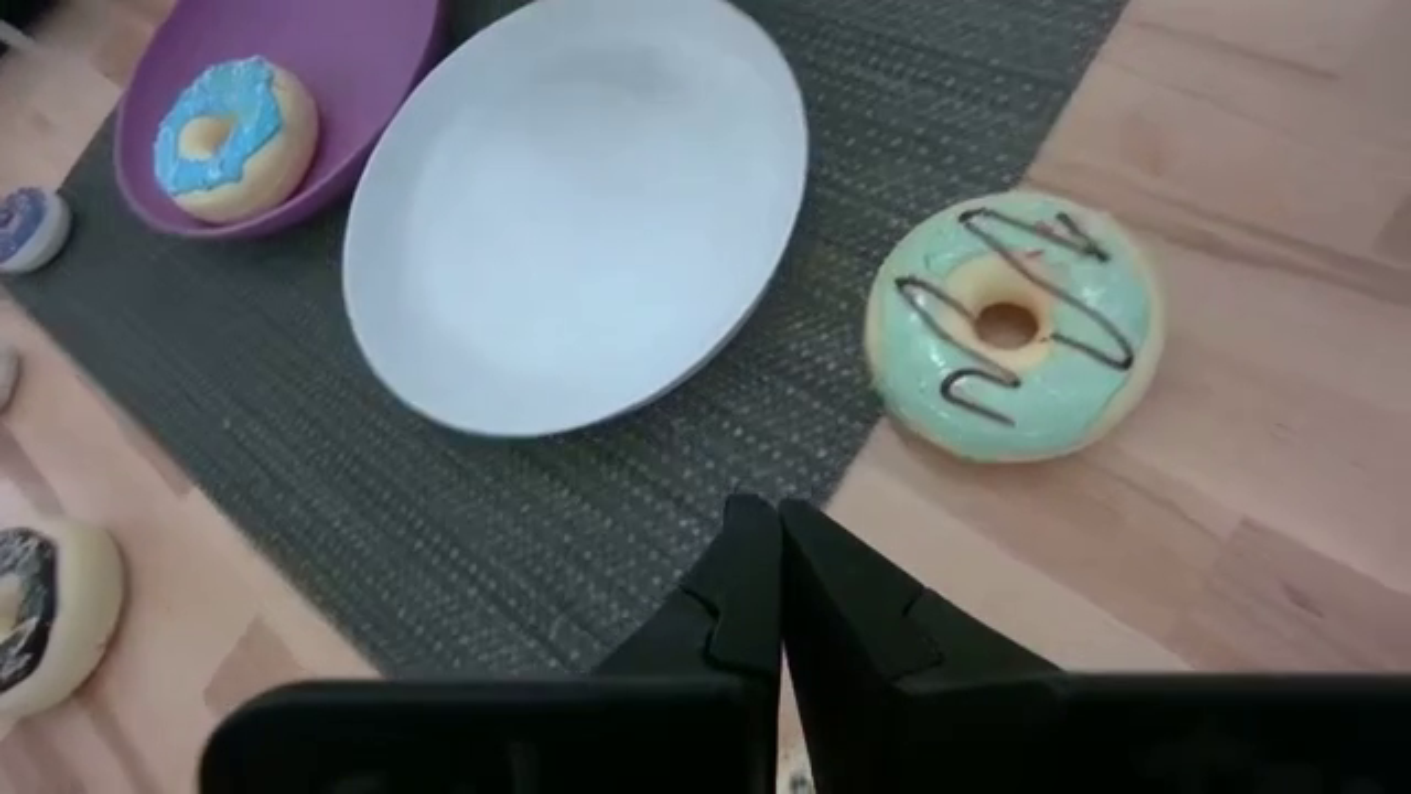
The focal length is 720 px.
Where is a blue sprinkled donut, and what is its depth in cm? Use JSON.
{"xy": [237, 131], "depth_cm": 33.0}
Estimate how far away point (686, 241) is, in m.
0.275
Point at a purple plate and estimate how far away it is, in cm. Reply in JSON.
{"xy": [356, 45], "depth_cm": 36.7}
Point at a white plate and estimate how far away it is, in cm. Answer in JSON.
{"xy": [580, 188], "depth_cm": 29.7}
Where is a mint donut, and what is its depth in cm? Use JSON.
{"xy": [1017, 400], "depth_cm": 19.8}
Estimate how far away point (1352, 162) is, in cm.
21.6
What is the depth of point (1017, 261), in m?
0.209
